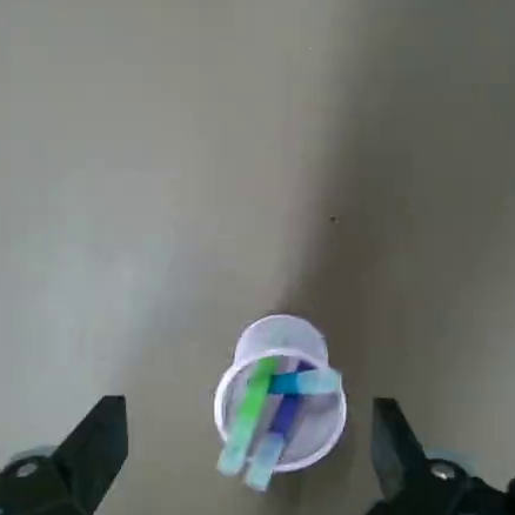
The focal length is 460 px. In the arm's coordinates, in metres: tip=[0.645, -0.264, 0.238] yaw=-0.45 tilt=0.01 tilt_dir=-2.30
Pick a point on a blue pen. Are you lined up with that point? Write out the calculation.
Blue pen: at (295, 385)
Going straight down, the gripper lands at: (272, 279)
Gap right in the picture ~ 0.018 m
Gap up in the picture ~ -0.059 m
Picture right, in the arm's axes = (cos(yaw), sin(yaw)) = (cos(-0.45), sin(-0.45)) = (0.900, -0.435)
Picture up, in the arm's axes = (-sin(yaw), cos(yaw)) = (0.435, 0.900)
Move = gap right * picture right + gap up * picture up = 0.018 * (0.900, -0.435) + (-0.059) * (0.435, 0.900) = (-0.009, -0.061) m
New position = tip + move = (0.645, -0.264) + (-0.009, -0.061) = (0.636, -0.325) m
Length of the move = sqrt((-0.009)**2 + (-0.061)**2) = 0.062 m
Lined up (within 0.02 m)? 0.062 >= 0.02, so no
